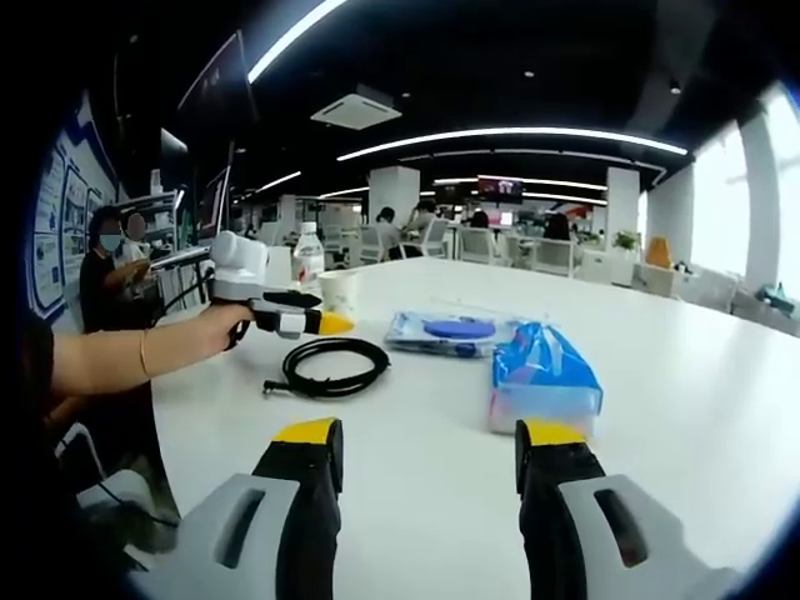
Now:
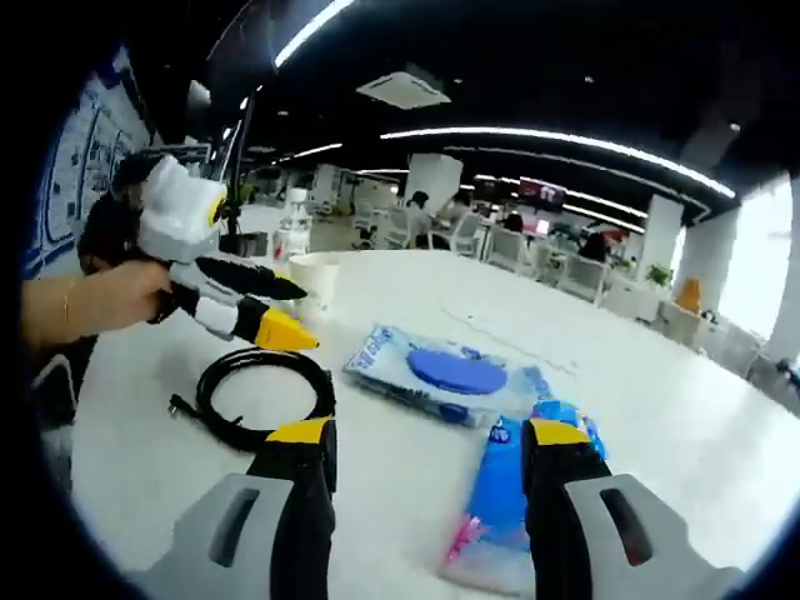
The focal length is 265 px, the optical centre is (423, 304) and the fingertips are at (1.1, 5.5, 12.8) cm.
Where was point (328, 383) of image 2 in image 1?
[378, 350]
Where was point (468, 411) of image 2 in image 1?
[475, 346]
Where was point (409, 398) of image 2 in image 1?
[435, 347]
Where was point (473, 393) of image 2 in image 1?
[475, 337]
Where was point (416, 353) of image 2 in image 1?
[429, 324]
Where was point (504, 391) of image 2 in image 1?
[496, 334]
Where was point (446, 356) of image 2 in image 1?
[450, 323]
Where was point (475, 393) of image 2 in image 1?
[477, 337]
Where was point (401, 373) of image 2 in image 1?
[424, 334]
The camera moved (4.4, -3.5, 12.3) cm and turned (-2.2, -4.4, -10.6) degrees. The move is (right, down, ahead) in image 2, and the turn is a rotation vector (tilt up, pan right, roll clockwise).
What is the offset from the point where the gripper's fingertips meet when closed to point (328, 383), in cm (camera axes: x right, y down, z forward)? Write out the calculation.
Match in image 1: (378, 350)
Lens distortion: too large to triangulate
Depth: about 21.8 cm
Right of the camera: about -8.5 cm
Down from the camera: about 7.0 cm
From the fingertips = (right, down, depth) - fingertips = (-8.5, 7.0, 21.8) - (1.1, 5.5, 12.8) = (-9.6, 1.5, 9.0) cm
Is that point where the fingertips would close? no
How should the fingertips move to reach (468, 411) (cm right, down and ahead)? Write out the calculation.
Match in image 1: (475, 346)
Lens distortion: too large to triangulate
Depth: about 20.3 cm
Right of the camera: about 3.7 cm
Down from the camera: about 8.8 cm
From the fingertips = (right, down, depth) - fingertips = (3.7, 8.8, 20.3) - (1.1, 5.5, 12.8) = (2.6, 3.3, 7.5) cm
Is that point where the fingertips would close? no
